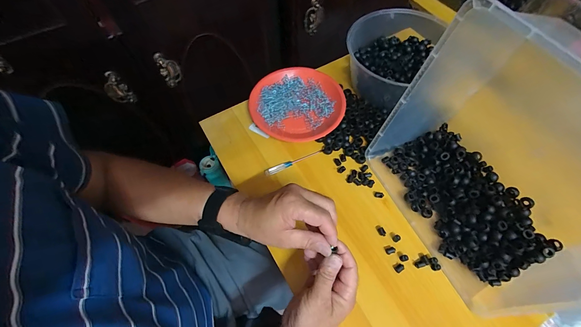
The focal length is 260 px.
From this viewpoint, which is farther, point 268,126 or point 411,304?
point 268,126

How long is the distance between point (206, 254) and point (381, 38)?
0.593 meters

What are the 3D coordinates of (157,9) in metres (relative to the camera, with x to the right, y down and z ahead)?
(-0.251, -0.291, 0.502)

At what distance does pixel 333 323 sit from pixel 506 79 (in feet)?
1.516

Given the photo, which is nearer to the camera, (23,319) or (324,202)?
(23,319)

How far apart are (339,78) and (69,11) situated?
1.703 feet

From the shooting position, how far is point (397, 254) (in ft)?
1.388

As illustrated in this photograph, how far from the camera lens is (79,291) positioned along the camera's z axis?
21.0cm

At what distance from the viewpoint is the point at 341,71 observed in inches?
24.87

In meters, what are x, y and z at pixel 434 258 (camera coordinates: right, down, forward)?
(0.225, 0.149, 0.414)

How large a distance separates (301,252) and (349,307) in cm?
11.5

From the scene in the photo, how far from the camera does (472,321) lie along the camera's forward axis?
1.239ft

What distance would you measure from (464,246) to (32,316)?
497 mm

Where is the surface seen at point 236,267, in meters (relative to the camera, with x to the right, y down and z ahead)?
(-0.101, 0.194, 0.494)

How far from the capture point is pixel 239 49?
0.715m

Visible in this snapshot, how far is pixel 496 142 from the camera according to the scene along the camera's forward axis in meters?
0.484

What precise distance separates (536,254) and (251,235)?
16.17 inches

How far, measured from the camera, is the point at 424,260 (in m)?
0.416

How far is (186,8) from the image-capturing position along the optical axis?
525 mm

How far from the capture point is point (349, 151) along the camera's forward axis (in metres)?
0.512

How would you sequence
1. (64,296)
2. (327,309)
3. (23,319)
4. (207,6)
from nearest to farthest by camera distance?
(23,319) → (64,296) → (327,309) → (207,6)

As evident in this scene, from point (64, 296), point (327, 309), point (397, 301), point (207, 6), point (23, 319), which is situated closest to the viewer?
point (23, 319)
